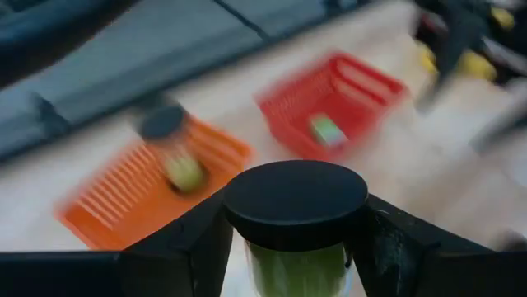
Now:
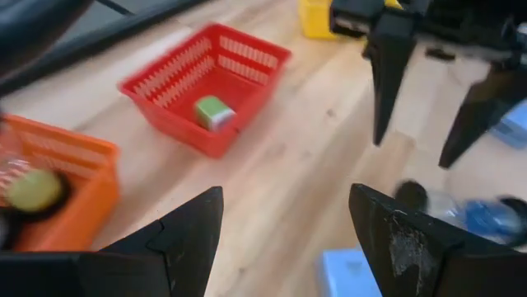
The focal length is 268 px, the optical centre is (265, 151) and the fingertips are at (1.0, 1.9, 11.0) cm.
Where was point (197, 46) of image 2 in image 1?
[321, 72]
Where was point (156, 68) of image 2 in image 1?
[287, 89]
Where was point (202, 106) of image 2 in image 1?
[316, 124]
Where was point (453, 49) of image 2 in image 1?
out of view
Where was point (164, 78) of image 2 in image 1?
[290, 98]
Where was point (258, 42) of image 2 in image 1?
[377, 75]
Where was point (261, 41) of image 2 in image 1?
[381, 74]
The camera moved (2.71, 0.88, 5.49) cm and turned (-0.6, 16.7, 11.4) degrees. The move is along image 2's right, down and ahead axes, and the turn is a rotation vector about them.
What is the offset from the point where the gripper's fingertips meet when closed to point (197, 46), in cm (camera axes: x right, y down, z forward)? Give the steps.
In image 1: (321, 72)
Lens distortion: small
With the camera's turn undone = (321, 72) rotated by (0.6, -16.7, -11.4) degrees = (226, 68)
Shift in x = 226 - 197 = 29 px
Pixels from centre = 226 - 265 = -39 px
Depth = (focal length * move right - pixels from centre * move ahead) / shift = (268 * 2.71 - (-39) * 5.49) / 29 = (726.28 - (-214.11)) / 29 = 940.39 / 29 = 32.4 cm
Right of the camera = (x - centre x) * depth / focal length = (197 - 265) * 32.4 / 268 = -8.2 cm
Down from the camera = (y - centre y) * depth / focal length = (46 - 151) * 32.4 / 268 = -12.7 cm
Offset = (right, down, depth) - fingertips = (-8.2, -12.7, 32.4) - (1.0, 1.9, 11.0) = (-9.2, -14.6, 21.4) cm
Between the fingers? no
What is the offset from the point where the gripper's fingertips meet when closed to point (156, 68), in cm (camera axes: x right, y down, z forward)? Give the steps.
In image 1: (287, 89)
Lens distortion: small
With the camera's turn undone = (287, 89) rotated by (0.6, -16.7, -11.4) degrees = (195, 89)
Shift in x = 195 - 156 = 39 px
Pixels from centre = 195 - 265 = -70 px
Depth = (focal length * move right - pixels from centre * move ahead) / shift = (268 * 2.71 - (-70) * 5.49) / 39 = (726.28 - (-384.3)) / 39 = 1110.58 / 39 = 28.5 cm
Right of the camera = (x - centre x) * depth / focal length = (156 - 265) * 28.5 / 268 = -11.6 cm
Down from the camera = (y - centre y) * depth / focal length = (68 - 151) * 28.5 / 268 = -8.8 cm
Offset = (right, down, depth) - fingertips = (-11.6, -8.8, 28.5) - (1.0, 1.9, 11.0) = (-12.6, -10.7, 17.5) cm
Between the fingers? no
